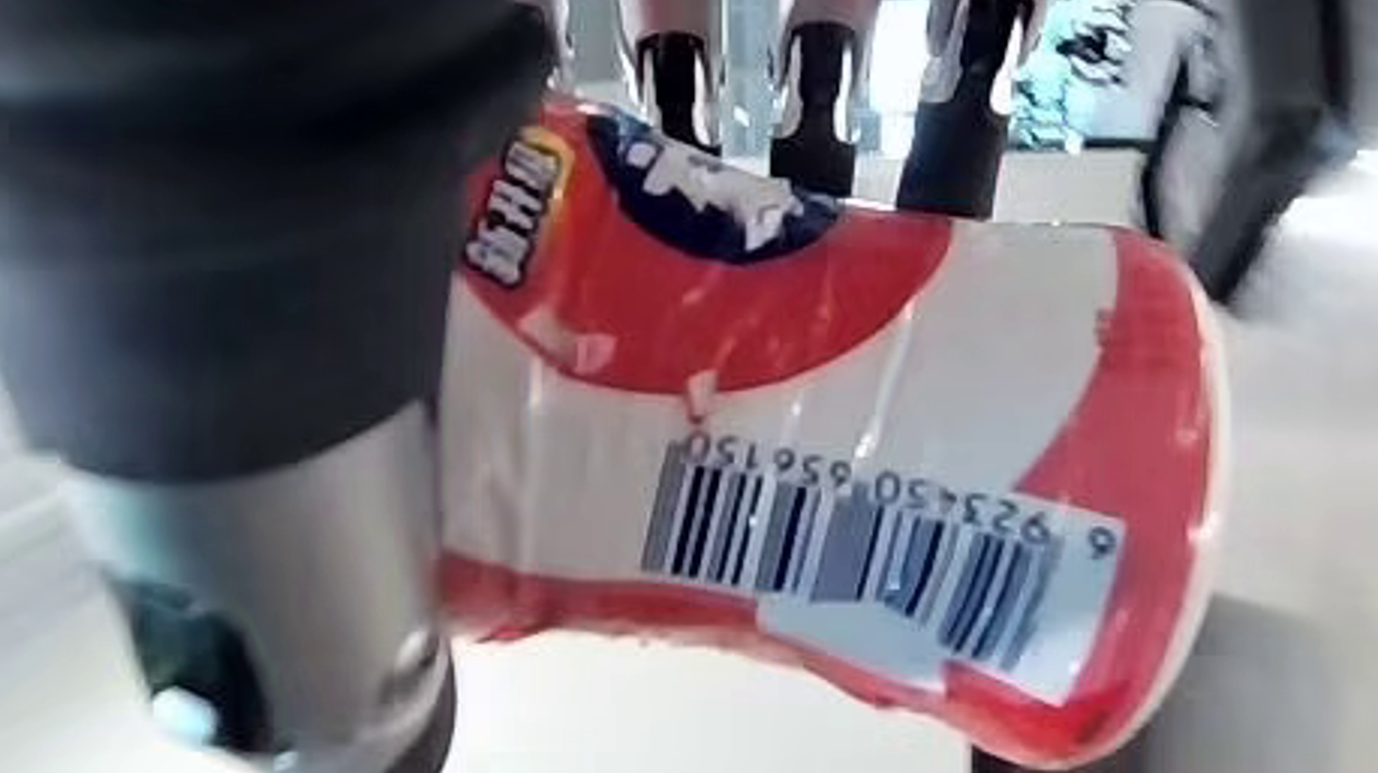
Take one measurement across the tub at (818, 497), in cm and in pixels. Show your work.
Physical size ~ 5.3 cm
Edge pixels: (779, 664), (885, 213)
Size in pixels = sqrt((885 - 779)**2 + (664 - 213)**2) = 463 px
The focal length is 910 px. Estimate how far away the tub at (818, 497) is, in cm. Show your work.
Depth = focal length * physical size / size in pixels = 910 * 5.3 / 463 = 10.4 cm
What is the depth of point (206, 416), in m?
0.06
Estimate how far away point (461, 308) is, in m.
0.10
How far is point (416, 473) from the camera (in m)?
0.08
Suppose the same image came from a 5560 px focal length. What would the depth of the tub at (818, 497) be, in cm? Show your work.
Depth = focal length * physical size / size in pixels = 5560 * 5.3 / 463 = 63.6 cm
